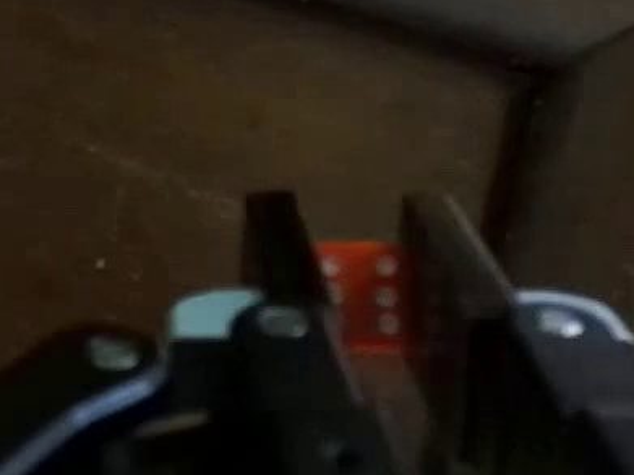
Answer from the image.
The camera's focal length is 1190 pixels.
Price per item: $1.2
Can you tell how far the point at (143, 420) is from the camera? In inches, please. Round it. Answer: 5 inches
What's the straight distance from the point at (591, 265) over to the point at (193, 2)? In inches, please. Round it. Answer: 4 inches
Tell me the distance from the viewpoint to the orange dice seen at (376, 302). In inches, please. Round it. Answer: 7 inches
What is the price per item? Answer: $1.2
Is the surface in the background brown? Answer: Yes, it's brown.
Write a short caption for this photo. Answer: A dark gripper reaches around a bright orange-red die with pale dots.
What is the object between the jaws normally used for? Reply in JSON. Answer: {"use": "rolling random numbers in games"}
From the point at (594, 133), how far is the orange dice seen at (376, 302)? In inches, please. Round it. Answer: 5 inches
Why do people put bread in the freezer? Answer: Freezing bread slows mould and keeps it good to eat for longer.
